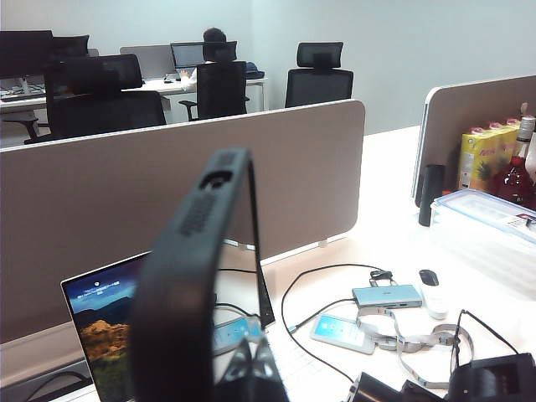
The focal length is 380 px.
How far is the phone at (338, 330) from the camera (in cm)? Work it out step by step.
Real span ≈ 10.3 cm
Edge pixels: (314, 324), (372, 340)
Span in the image = √((372 − 314)² + (340 − 324)²) = 60 px
Depth = focal length × real span ÷ span in the image = 380 × 10.3 ÷ 60 = 65.2 cm
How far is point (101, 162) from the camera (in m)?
0.615
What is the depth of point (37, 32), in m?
3.099
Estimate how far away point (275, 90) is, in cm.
469.4
